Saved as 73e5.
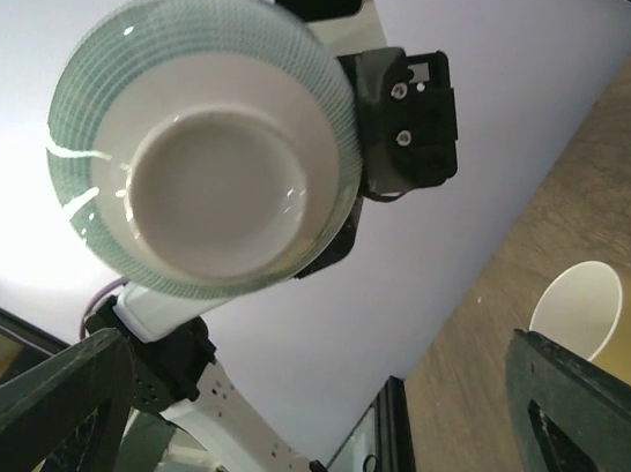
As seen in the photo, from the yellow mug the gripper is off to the left.
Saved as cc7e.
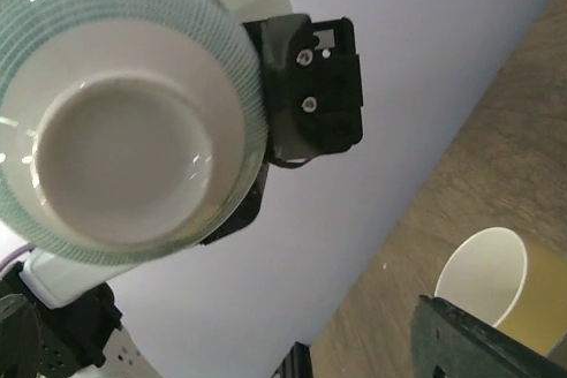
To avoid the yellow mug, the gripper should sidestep left.
